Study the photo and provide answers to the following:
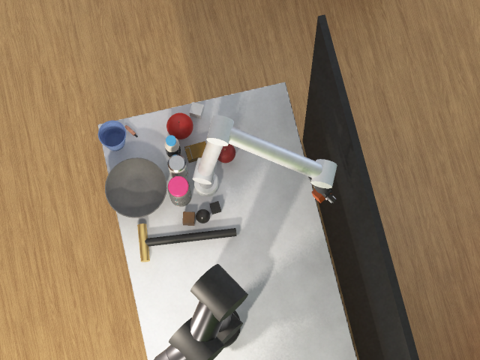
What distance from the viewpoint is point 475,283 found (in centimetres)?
411.9

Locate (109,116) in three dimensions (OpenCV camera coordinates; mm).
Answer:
(-482, -234, 4301)

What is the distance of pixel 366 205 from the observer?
10.036 feet

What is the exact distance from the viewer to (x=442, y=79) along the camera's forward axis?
4318mm

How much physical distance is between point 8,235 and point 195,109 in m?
1.06

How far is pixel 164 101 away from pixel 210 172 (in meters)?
1.10

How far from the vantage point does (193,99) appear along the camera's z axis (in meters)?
4.31

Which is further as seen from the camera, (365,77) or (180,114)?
(365,77)

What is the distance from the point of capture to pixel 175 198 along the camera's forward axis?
11.043ft

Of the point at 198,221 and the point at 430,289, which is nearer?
the point at 198,221

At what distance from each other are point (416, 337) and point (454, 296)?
20.0 centimetres

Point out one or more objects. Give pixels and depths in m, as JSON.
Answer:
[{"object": "hammer", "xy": [176, 238], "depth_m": 3.417}, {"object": "can", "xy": [178, 166], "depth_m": 3.360}]

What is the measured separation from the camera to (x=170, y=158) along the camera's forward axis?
336.7 cm

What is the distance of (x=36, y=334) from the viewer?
4.10 metres

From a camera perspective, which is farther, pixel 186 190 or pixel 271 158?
pixel 186 190

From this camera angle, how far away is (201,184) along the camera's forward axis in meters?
3.42

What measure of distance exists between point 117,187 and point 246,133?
2.241 ft

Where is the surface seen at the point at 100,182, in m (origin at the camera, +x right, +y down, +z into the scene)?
(-0.508, 0.010, 4.237)
